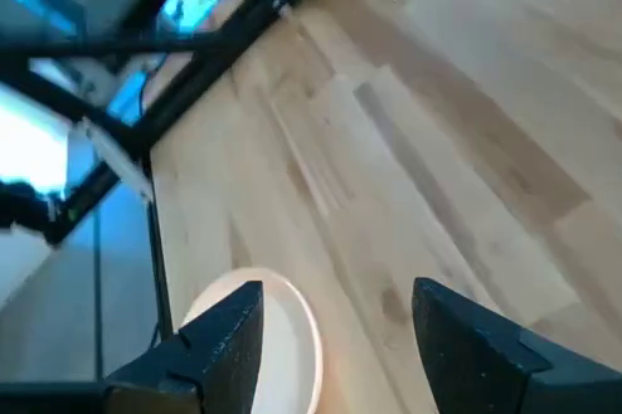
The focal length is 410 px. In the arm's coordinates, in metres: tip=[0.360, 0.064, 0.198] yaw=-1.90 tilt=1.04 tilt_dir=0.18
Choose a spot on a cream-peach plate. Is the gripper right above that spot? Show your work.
Cream-peach plate: pixel (272, 365)
Spot straight below the gripper: (529, 379)
Gap right in the picture ≈ -0.202 m
Gap up in the picture ≈ 0.028 m
Picture right, in the arm's axes = (cos(yaw), sin(yaw)) = (cos(-1.90), sin(-1.90)) = (-0.323, -0.946)
Picture up, in the arm's axes = (-sin(yaw), cos(yaw)) = (0.946, -0.323)
Move = gap right · picture right + gap up · picture up = -0.202 · (-0.323, -0.946) + 0.028 · (0.946, -0.323) = (0.092, 0.182) m
Target = tip + move = (0.360, 0.064) + (0.092, 0.182) = (0.452, 0.246) m
Distance to move = √(0.092² + 0.182²) = 0.204 m
Lined up (within 0.02 m)? 0.204 ≥ 0.02, so no
